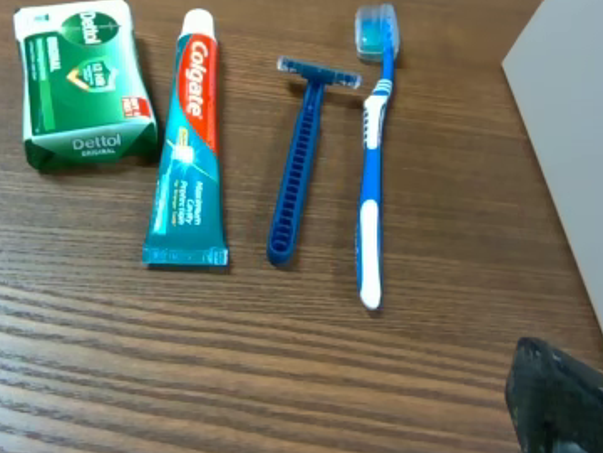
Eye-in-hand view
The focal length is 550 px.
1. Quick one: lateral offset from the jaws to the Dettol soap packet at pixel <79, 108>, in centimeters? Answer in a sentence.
The side-to-side move that centers the gripper on the Dettol soap packet at pixel <79, 108> is 7.4 cm left.
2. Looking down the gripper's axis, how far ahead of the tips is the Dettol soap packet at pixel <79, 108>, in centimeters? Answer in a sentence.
Moving straight along its axis, the tool tip reaches the level of the Dettol soap packet at pixel <79, 108> after 15.2 cm.
